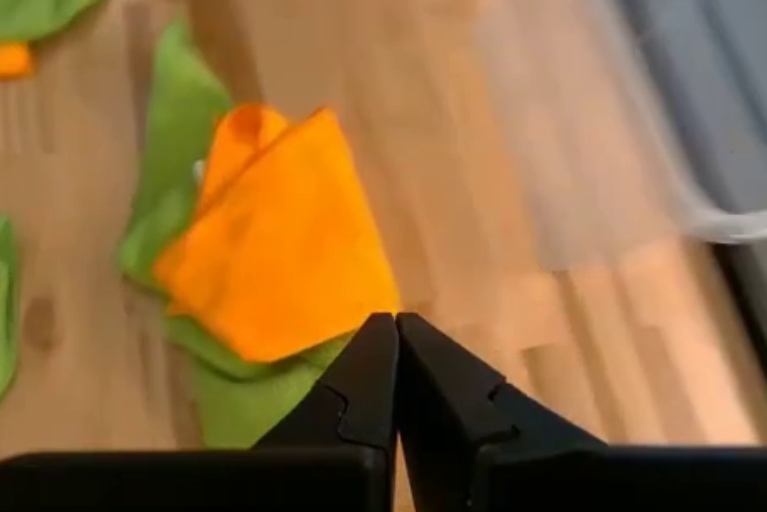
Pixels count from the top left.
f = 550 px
Find the true width of the orange towel at (272,269). Measure in centimeters.

12.7

Q: distance between the small green microfiber towel at (249,392) and the orange towel at (272,269)? Measure in centimeters.

6.5

